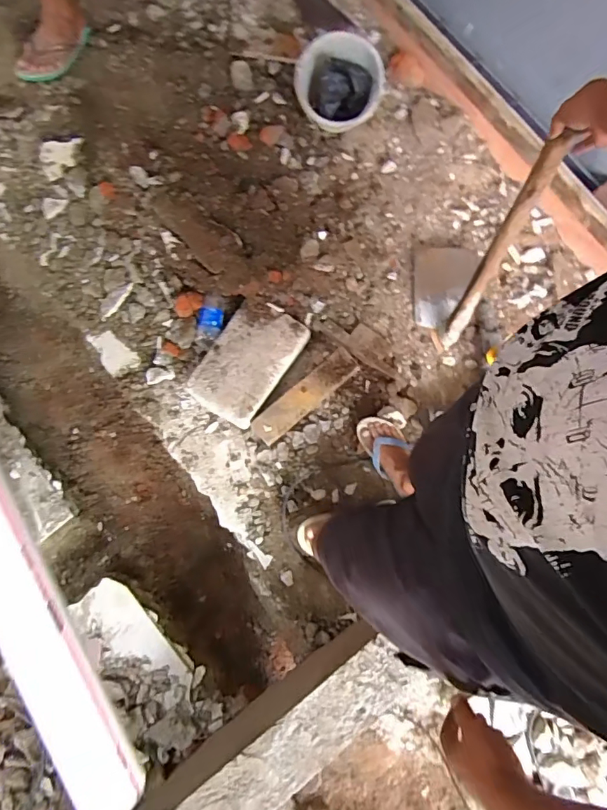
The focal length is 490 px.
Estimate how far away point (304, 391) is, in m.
1.321
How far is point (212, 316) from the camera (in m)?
1.357
